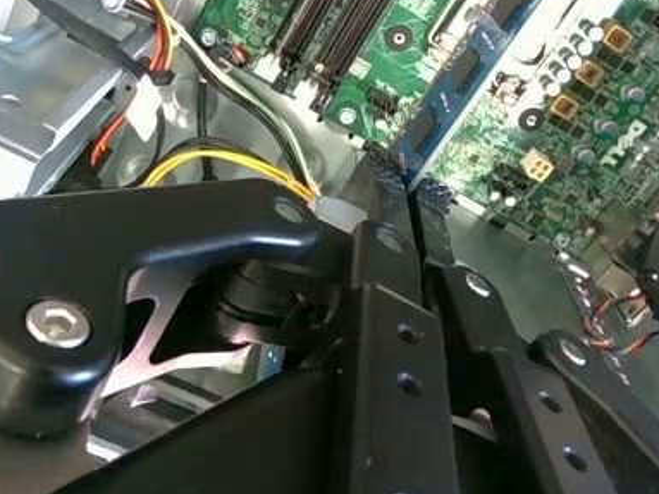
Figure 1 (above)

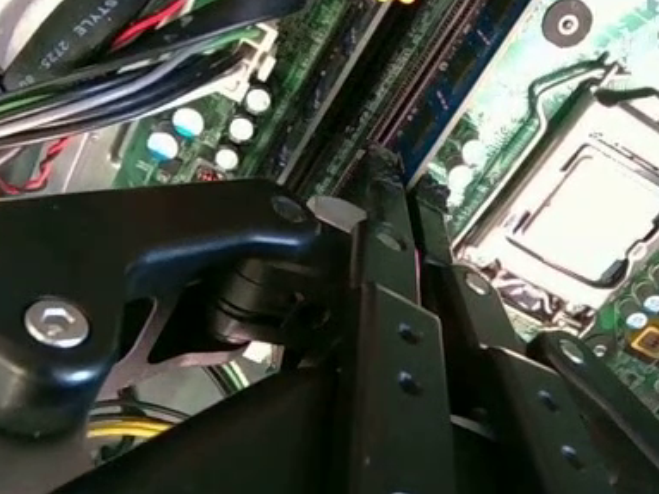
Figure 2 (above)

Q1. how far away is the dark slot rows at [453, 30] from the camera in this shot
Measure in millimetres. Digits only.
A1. 158

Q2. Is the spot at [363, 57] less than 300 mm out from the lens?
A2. yes

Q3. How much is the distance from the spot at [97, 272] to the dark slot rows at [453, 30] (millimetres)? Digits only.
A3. 109

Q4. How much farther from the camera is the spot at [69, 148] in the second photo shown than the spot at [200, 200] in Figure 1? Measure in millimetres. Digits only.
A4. 81

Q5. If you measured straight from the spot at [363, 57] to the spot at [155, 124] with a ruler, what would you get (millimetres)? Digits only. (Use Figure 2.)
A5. 56

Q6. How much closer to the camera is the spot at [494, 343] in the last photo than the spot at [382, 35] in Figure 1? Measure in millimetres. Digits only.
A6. 190

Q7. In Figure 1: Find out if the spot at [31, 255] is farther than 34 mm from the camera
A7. yes

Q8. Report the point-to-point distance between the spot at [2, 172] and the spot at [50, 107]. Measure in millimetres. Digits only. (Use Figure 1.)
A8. 29

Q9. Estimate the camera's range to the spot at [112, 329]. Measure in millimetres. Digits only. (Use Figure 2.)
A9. 75

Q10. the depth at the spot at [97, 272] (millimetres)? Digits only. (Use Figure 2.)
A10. 81

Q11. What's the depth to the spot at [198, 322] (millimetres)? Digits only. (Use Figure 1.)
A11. 113

